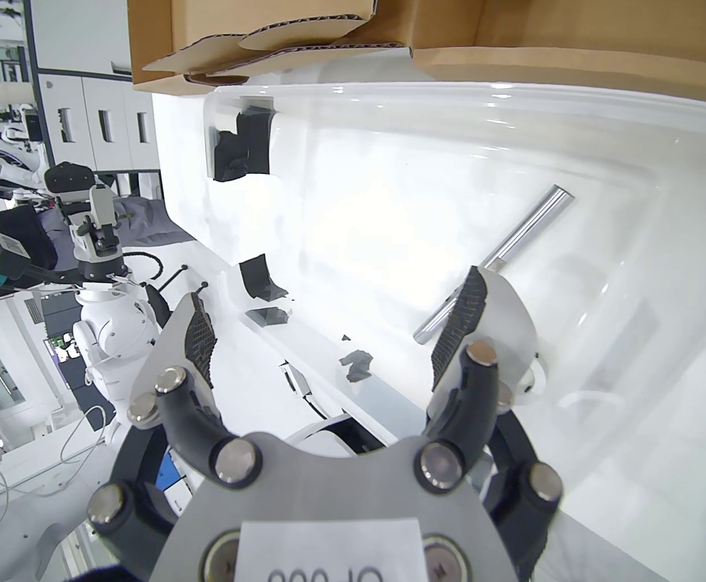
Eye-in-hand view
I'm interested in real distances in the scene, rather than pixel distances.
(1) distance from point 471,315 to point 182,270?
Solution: The distance is about 3.144 m.
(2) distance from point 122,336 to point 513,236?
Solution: The distance is about 0.515 m.
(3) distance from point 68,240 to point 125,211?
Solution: The distance is about 0.298 m.
